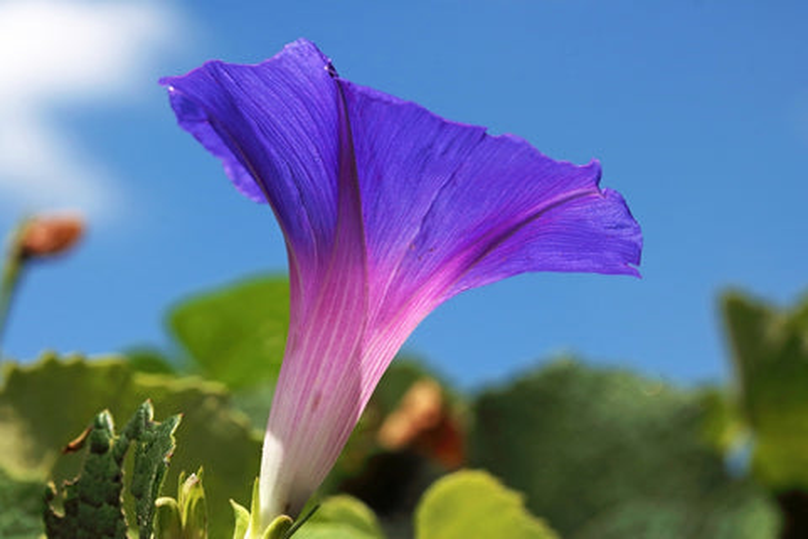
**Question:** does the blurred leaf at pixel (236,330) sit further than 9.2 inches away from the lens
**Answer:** yes

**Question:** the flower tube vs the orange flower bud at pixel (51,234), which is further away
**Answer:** the orange flower bud

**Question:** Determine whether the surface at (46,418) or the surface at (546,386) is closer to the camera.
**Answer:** the surface at (46,418)

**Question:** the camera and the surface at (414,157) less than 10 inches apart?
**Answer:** yes

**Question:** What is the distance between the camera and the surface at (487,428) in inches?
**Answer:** 13.1 inches

